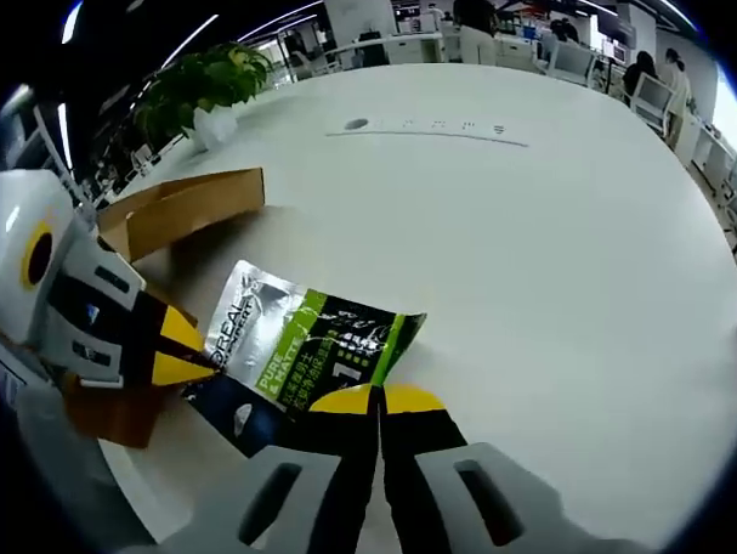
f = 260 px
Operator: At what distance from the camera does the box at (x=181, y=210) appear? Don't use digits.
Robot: one hundred fifty-four millimetres
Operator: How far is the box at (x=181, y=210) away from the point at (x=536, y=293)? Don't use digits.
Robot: two hundred sixty-three millimetres
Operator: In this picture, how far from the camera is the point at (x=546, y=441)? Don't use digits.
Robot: ninety-three millimetres
